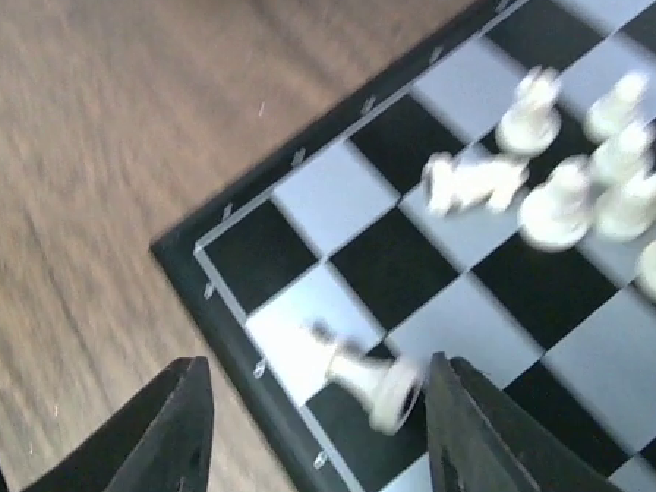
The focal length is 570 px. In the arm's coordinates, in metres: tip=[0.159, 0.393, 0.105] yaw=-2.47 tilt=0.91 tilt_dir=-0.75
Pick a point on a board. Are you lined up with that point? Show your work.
Board: pixel (322, 236)
Spot straight below the gripper: (371, 423)
Offset right in the picture ≈ -0.014 m
Offset up in the picture ≈ 0.058 m
Picture right, in the arm's axes = (cos(yaw), sin(yaw)) = (cos(-2.47), sin(-2.47)) = (-0.783, -0.622)
Picture up, in the arm's axes = (-sin(yaw), cos(yaw)) = (0.622, -0.783)
Move = offset right * picture right + offset up * picture up = -0.014 * (-0.783, -0.622) + 0.058 * (0.622, -0.783) = (0.047, -0.037) m
Goal = tip + move = (0.159, 0.393) + (0.047, -0.037) = (0.206, 0.356) m
Length of the move = sqrt(0.047^2 + (-0.037)^2) = 0.060 m
Lined up (within 0.02 m)? 0.060 >= 0.02, so no
